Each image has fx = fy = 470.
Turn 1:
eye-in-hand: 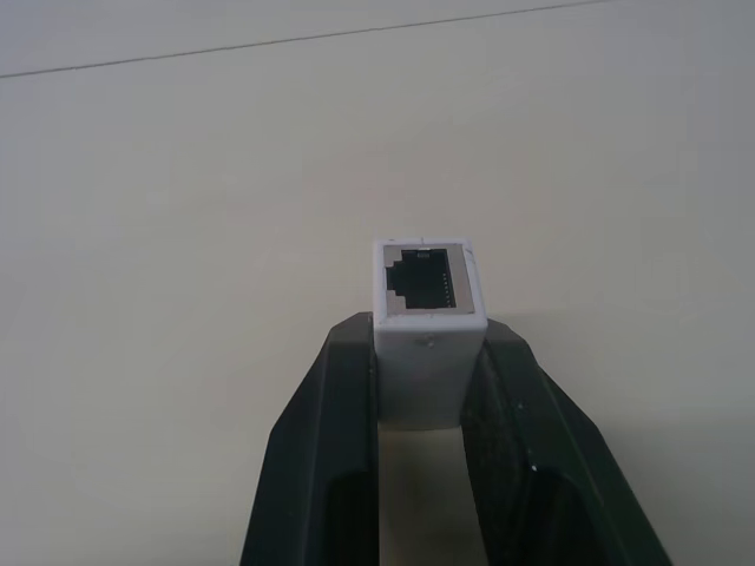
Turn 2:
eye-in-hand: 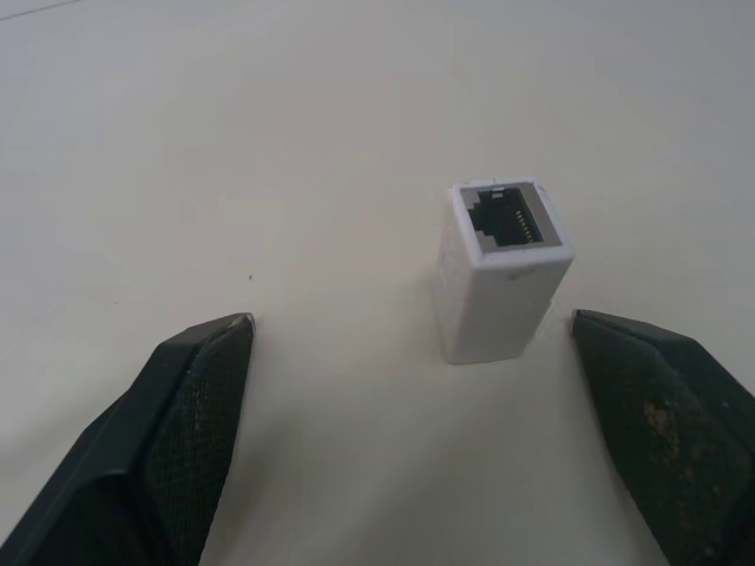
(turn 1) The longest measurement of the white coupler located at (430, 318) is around 4 centimetres.
